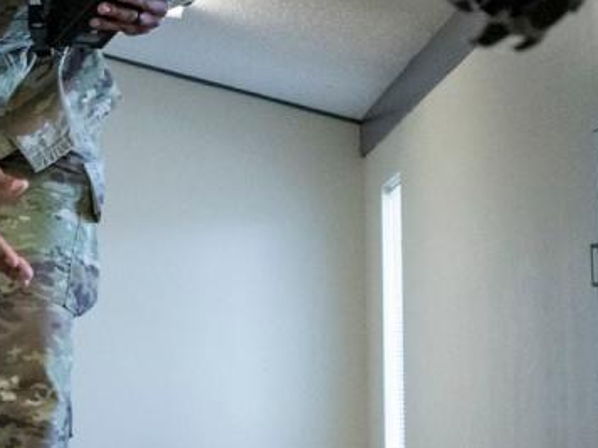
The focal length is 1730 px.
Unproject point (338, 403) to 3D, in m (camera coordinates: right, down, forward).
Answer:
(0.20, 0.91, 8.76)

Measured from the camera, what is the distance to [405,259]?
287 inches

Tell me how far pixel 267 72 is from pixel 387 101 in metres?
0.67

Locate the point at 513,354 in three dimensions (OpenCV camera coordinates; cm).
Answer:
(66, 41, 533)

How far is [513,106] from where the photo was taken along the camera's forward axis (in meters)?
5.19

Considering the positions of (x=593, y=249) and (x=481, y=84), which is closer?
(x=593, y=249)

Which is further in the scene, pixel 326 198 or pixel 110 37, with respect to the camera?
pixel 326 198

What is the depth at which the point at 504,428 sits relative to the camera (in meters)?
5.46

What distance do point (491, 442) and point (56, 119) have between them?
3.55 meters

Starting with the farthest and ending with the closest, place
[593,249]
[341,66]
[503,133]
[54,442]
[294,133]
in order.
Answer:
[294,133]
[341,66]
[503,133]
[593,249]
[54,442]

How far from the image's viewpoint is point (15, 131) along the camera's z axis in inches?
90.8

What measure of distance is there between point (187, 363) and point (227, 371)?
0.21 m

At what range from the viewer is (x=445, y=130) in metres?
6.38

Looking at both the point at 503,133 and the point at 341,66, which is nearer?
the point at 503,133

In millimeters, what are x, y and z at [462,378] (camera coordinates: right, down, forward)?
(581, 548, 6123)

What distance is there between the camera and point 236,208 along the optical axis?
8.86m

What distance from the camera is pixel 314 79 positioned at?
8092 mm

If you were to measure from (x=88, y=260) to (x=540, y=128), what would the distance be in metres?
2.68

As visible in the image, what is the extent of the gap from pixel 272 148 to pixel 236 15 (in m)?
1.66

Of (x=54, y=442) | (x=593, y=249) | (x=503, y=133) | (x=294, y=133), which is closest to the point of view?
(x=54, y=442)

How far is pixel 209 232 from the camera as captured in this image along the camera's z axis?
8835 millimetres

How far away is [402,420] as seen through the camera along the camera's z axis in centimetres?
778

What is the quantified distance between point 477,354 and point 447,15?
4.13 ft
